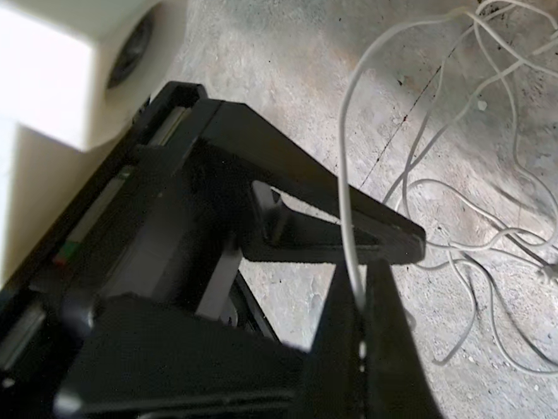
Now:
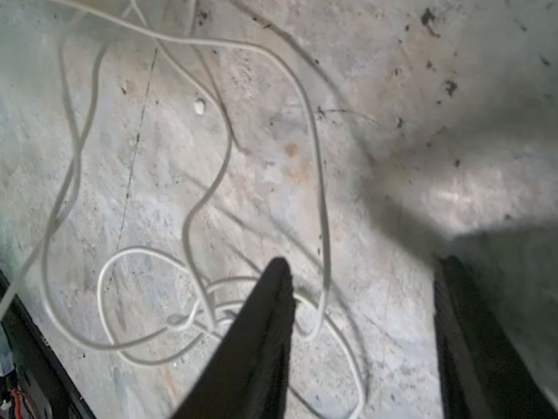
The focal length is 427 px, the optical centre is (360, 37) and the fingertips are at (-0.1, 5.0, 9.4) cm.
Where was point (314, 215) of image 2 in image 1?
out of view
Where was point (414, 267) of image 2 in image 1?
out of view
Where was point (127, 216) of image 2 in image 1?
[373, 175]
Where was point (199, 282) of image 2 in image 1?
[442, 234]
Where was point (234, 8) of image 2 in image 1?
[538, 43]
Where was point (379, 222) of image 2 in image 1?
out of view
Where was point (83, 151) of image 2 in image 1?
[337, 120]
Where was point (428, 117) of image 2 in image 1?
out of view
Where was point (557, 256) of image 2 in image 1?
out of view
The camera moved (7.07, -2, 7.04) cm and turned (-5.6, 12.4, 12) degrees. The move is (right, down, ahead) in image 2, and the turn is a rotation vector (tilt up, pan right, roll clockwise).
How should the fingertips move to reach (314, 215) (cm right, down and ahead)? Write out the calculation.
In image 1: out of view, so can't triangulate
Estimated depth ≈ 12.0 cm
Right of the camera ≈ -1.3 cm
Down from the camera ≈ 4.7 cm
Offset = (right, down, depth) - fingertips = (-1.3, 4.7, 12.0) - (-0.1, 5.0, 9.4) = (-1.2, -0.3, 2.6) cm
Between the fingers? no
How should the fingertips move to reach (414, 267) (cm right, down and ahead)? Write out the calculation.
In image 1: out of view, so can't triangulate
Estimated depth ≈ 10.1 cm
Right of the camera ≈ 1.3 cm
Down from the camera ≈ 5.1 cm
Offset = (right, down, depth) - fingertips = (1.3, 5.1, 10.1) - (-0.1, 5.0, 9.4) = (1.4, 0.1, 0.7) cm
Between the fingers? maybe
